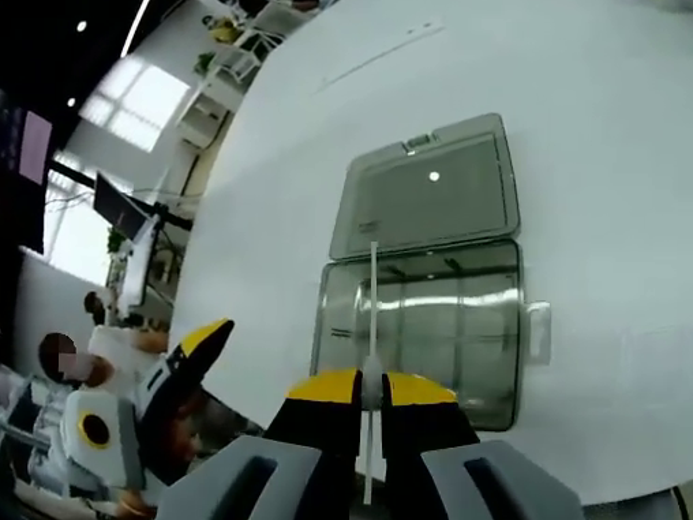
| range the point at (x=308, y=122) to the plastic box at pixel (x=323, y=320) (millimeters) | 371 |
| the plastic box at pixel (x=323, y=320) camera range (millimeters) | 242 |
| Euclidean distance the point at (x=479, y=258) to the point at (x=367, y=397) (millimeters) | 131 |
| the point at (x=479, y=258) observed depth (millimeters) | 190 |
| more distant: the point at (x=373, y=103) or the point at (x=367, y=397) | point at (x=373, y=103) |
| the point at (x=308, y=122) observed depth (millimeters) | 464 |
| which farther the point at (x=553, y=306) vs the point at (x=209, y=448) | point at (x=209, y=448) |
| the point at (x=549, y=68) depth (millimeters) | 193 |
